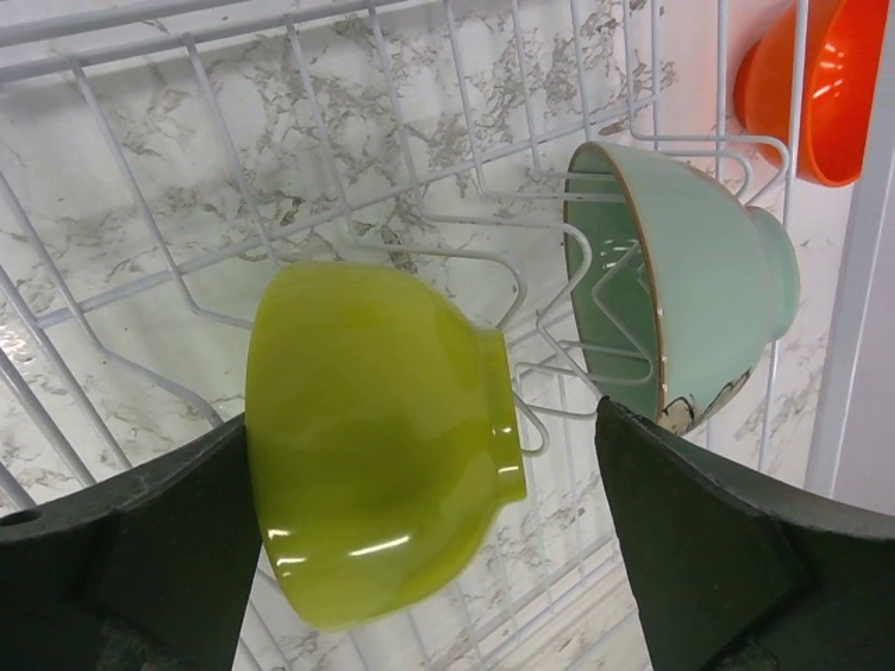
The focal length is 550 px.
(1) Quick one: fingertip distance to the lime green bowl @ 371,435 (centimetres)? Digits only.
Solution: 2.9
